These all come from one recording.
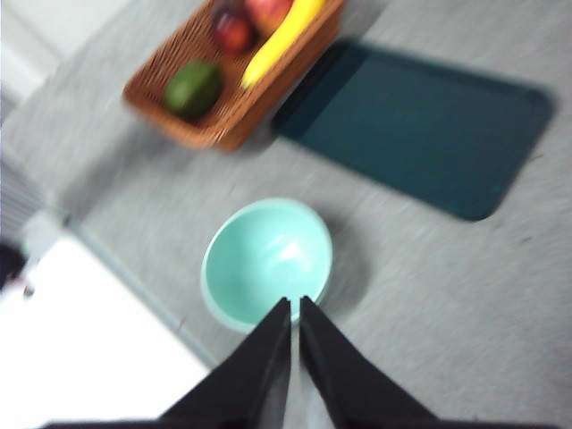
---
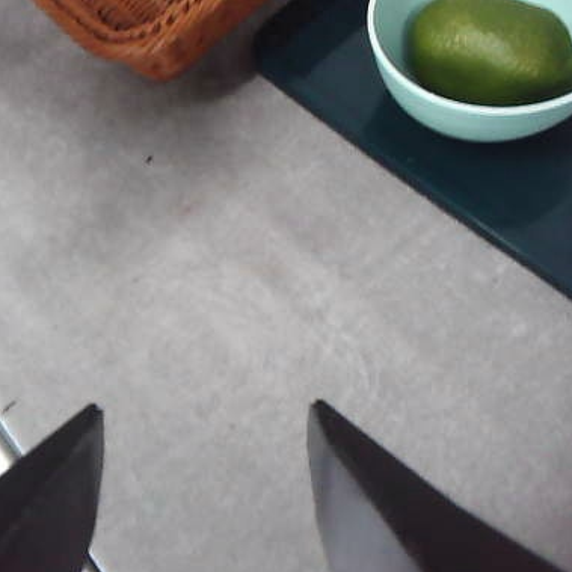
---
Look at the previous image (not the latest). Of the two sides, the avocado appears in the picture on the left.
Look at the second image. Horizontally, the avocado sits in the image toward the right.
